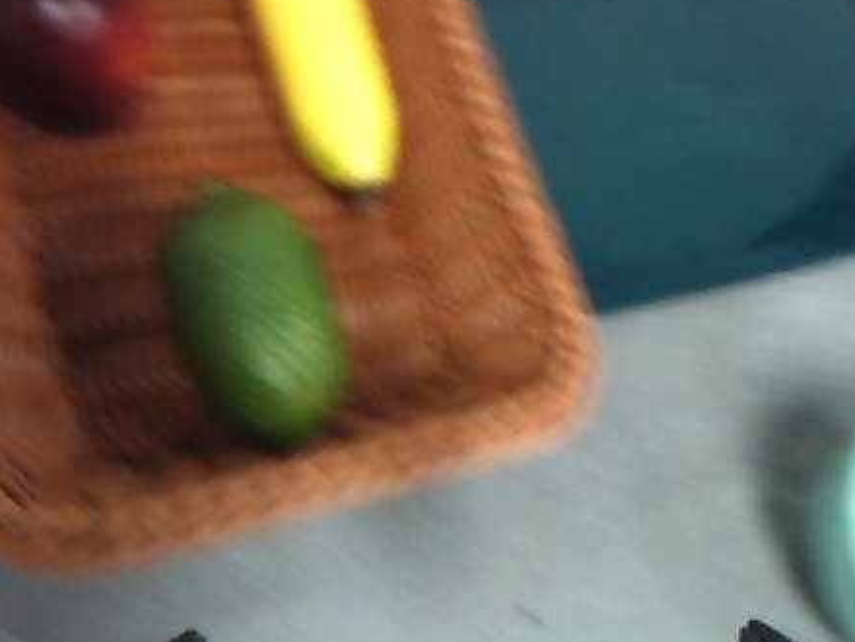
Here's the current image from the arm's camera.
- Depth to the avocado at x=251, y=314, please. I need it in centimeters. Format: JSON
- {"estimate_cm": 26.2}
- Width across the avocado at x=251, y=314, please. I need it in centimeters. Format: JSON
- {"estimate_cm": 5.0}
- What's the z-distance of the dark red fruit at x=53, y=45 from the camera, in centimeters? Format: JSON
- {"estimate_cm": 26.7}
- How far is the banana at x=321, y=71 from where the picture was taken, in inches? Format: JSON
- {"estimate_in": 12.1}
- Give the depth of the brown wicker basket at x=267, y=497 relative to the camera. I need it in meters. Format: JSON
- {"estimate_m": 0.250}
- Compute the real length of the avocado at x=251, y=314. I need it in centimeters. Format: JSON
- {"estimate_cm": 8.5}
